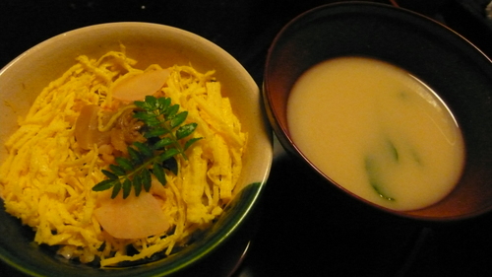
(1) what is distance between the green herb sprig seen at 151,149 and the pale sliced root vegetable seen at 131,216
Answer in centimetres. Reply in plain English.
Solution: It's about 3 cm.
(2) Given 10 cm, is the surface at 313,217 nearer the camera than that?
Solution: No.
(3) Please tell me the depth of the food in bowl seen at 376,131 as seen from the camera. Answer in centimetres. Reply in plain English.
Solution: 31 cm, roughly.
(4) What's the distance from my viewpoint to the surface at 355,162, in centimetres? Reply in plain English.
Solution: That's 29 cm.
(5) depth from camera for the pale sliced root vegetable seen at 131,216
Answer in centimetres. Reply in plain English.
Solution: Roughly 26 cm from the viewpoint.
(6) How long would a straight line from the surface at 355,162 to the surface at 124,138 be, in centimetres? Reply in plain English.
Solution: Roughly 11 cm.
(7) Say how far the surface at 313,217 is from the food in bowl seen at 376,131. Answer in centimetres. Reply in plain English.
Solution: I'd say 5 cm.
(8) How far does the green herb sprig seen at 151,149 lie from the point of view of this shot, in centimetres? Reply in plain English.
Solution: I'd estimate 27 cm.
